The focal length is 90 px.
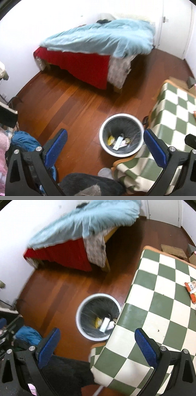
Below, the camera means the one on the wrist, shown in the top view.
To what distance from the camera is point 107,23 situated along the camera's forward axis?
4.307ft

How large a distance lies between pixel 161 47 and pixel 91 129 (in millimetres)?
2572

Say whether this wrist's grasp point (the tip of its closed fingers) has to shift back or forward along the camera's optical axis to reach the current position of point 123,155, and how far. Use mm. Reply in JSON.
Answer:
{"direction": "forward", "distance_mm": 244}

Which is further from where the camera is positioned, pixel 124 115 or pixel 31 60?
pixel 31 60

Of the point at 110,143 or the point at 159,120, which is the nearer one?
the point at 159,120

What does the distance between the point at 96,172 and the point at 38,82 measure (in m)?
1.475

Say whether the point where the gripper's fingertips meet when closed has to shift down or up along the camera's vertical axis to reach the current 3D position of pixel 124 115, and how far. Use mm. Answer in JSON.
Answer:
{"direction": "down", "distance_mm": 59}

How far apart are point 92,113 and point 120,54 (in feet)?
1.824

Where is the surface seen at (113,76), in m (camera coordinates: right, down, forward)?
(0.127, -0.177, 0.725)

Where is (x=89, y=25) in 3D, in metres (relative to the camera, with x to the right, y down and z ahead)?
(-0.197, -1.416, 1.380)

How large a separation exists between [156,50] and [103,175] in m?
2.663

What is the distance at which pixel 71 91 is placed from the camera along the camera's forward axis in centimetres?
105.2

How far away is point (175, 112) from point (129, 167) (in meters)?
0.314

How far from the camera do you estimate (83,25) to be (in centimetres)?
151.2

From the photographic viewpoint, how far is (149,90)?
0.954 metres

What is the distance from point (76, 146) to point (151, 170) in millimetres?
608

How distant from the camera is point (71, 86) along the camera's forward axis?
1.109 m

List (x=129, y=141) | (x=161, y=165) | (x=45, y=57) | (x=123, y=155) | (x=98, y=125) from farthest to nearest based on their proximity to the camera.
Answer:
(x=45, y=57) > (x=98, y=125) > (x=129, y=141) > (x=123, y=155) > (x=161, y=165)

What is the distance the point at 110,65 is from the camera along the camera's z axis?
692 millimetres

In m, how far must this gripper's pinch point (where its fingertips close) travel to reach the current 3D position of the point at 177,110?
0.407

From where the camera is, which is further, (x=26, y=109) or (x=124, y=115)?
(x=26, y=109)

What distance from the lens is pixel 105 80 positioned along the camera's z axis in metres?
0.814

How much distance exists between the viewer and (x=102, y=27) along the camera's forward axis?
132.4 cm

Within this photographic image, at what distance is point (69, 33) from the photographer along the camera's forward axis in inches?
46.89

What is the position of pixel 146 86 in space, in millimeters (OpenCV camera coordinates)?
(572, -138, 991)

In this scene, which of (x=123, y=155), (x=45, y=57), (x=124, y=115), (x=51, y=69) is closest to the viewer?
(x=123, y=155)

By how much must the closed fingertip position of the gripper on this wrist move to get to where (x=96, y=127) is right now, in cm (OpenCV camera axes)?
(-2.6, 20.9, 62.3)
